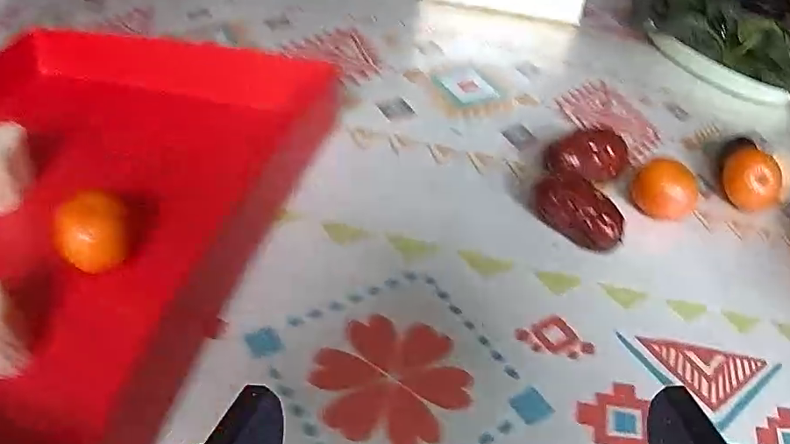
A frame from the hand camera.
<question>Sweeping the dark wrinkled date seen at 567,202 away from the orange seen at 90,222 means moving it which way in the image, left or right?</question>
<answer>Right</answer>
<question>To crop this photo so the orange seen at 90,222 stays in but the dark wrinkled date is cut off, which side should I trim from, right or left?</question>
<answer>Right</answer>
